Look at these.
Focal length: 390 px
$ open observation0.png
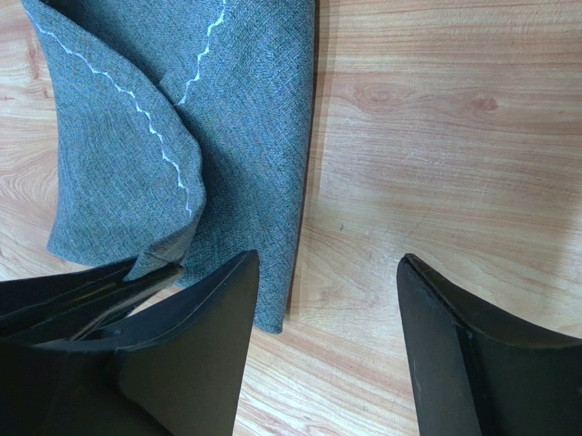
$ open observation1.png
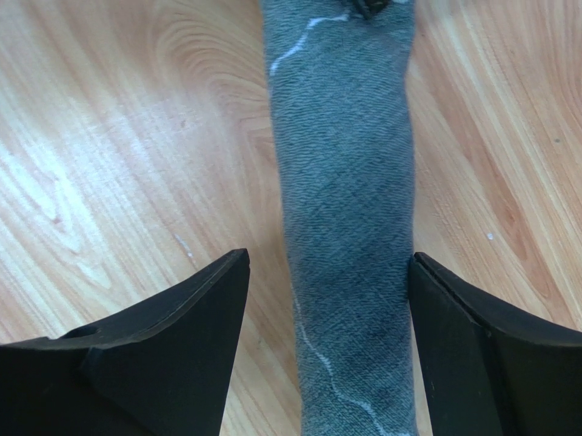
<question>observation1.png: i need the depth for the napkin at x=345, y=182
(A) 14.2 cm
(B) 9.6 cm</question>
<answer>A</answer>
